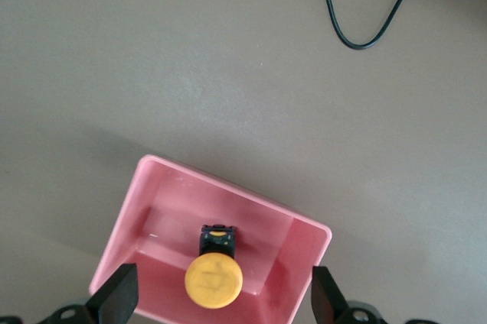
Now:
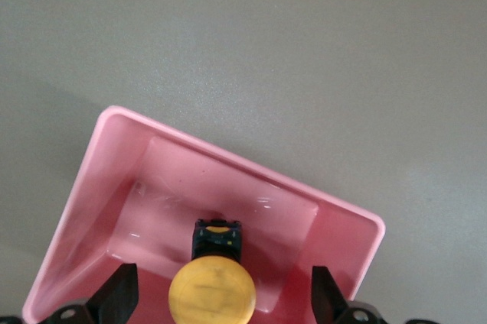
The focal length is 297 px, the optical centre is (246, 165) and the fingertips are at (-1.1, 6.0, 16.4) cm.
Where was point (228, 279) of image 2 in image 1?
[224, 268]
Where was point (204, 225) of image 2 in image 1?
[208, 230]
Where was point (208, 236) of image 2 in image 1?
[211, 238]
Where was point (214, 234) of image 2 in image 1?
[215, 237]
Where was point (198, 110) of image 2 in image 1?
[204, 144]
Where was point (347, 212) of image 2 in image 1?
[308, 223]
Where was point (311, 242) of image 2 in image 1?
[286, 243]
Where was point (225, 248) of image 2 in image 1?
[223, 247]
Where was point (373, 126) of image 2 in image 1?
[337, 154]
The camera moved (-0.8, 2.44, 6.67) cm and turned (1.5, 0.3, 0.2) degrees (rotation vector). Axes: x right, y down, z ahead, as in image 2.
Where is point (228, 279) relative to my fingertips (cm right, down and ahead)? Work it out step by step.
In image 1: (224, 268)
Lens distortion: small
Without the rotation = (224, 268) rotated by (-1.5, -0.3, -0.2) degrees = (223, 277)
Shift in x = 223 - 228 = -5 px, too small to triangulate
Estimated depth ≈ 12.6 cm
Right of the camera = (x - centre x) * depth / focal length = (228 - 246) * 12.6 / 297 = -0.8 cm
Down from the camera = (y - centre y) * depth / focal length = (279 - 165) * 12.6 / 297 = 4.8 cm
From the fingertips = (right, down, depth) - fingertips = (-0.8, 4.8, 12.6) - (-1.1, 6.0, 16.4) = (0.3, -1.2, -3.8) cm
Between the fingers? maybe
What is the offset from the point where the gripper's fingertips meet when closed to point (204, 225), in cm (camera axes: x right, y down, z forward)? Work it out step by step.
In image 1: (208, 230)
Lens distortion: small
Without the rotation = (208, 230) rotated by (-1.5, -0.3, -0.2) degrees = (206, 238)
Shift in y = 238 - 225 = 13 px
Pixels from centre = 238 - 165 = 73 px
Depth = (focal length * move down - pixels from centre * move ahead) / shift = (297 * 2.44 - 73 * 6.67) / 13 = (724.68 - 486.91) / 13 = 237.77 / 13 = 18.3 cm
Right of the camera = (x - centre x) * depth / focal length = (204 - 246) * 18.3 / 297 = -2.6 cm
Down from the camera = (y - centre y) * depth / focal length = (225 - 165) * 18.3 / 297 = 3.7 cm
From the fingertips = (right, down, depth) - fingertips = (-2.6, 3.7, 18.3) - (-1.1, 6.0, 16.4) = (-1.5, -2.3, 1.9) cm
Between the fingers? no
